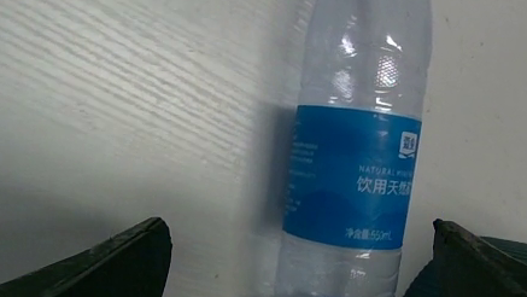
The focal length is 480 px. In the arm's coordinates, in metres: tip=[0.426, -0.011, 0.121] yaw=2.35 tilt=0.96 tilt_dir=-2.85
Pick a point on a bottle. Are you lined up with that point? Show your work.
Bottle: pixel (367, 52)
Where the gripper would land, going straight down: (193, 198)
Gap right in the picture ≈ 0.063 m
Gap up in the picture ≈ 0.068 m
Picture right, in the arm's axes = (cos(yaw), sin(yaw)) = (cos(2.35), sin(2.35)) = (-0.703, 0.711)
Picture up, in the arm's axes = (-sin(yaw), cos(yaw)) = (-0.711, -0.703)
Move = gap right * picture right + gap up * picture up = 0.063 * (-0.703, 0.711) + 0.068 * (-0.711, -0.703) = (-0.093, -0.003) m
Goal = tip + move = (0.426, -0.011) + (-0.093, -0.003) = (0.333, -0.014) m
Distance to move = sqrt((-0.093)^2 + (-0.003)^2) = 0.093 m
Lined up (within 0.02 m)? 0.093 >= 0.02, so no
